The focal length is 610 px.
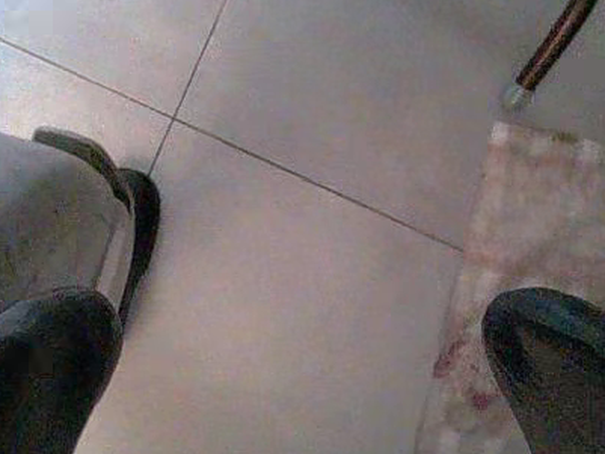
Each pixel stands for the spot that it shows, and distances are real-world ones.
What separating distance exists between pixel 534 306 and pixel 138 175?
52.7 cm

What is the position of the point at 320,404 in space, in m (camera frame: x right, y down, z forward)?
(0.018, 0.184, 0.623)

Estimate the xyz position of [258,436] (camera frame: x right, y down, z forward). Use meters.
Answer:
(-0.046, 0.215, 0.614)

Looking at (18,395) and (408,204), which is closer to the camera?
(18,395)

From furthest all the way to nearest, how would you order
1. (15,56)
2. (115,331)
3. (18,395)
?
(15,56), (115,331), (18,395)

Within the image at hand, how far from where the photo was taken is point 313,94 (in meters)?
0.60

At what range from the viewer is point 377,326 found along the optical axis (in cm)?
62.6

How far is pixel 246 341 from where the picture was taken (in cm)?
60.6

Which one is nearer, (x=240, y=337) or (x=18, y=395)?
(x=18, y=395)

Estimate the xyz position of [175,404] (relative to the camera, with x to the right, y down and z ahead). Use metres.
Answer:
(-0.128, 0.179, 0.599)

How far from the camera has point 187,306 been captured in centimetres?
59.5

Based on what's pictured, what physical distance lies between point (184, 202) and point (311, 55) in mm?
190

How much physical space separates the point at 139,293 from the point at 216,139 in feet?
0.56

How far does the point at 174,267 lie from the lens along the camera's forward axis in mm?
591

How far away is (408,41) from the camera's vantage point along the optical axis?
1.997 ft

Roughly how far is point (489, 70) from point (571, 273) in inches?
9.11

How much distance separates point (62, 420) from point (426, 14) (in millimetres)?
598

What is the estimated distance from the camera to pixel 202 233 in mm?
593

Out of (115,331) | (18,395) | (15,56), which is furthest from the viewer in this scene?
(15,56)

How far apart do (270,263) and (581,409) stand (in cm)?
53.2

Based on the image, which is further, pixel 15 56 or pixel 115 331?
pixel 15 56

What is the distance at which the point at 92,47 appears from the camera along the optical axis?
56.8 centimetres

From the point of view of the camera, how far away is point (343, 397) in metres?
0.63
